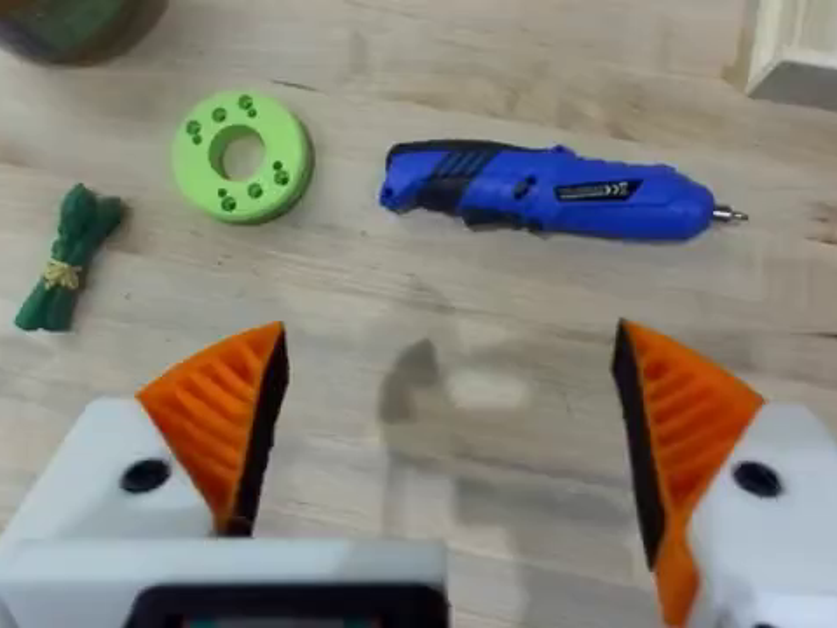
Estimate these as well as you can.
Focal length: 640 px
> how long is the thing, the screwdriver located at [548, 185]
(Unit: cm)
about 20.1 cm
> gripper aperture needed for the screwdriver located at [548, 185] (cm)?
about 5.1 cm
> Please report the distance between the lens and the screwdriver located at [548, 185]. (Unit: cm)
about 38.1 cm
